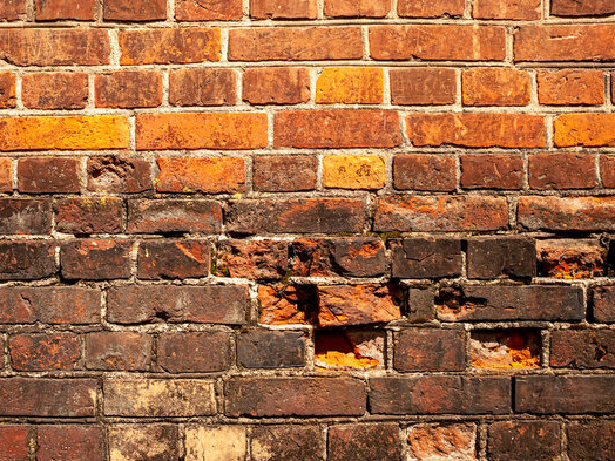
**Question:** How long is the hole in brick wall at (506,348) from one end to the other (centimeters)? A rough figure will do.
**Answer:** 12

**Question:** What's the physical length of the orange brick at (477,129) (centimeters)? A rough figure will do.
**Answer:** 23

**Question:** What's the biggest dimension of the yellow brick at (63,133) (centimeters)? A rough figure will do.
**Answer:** 22

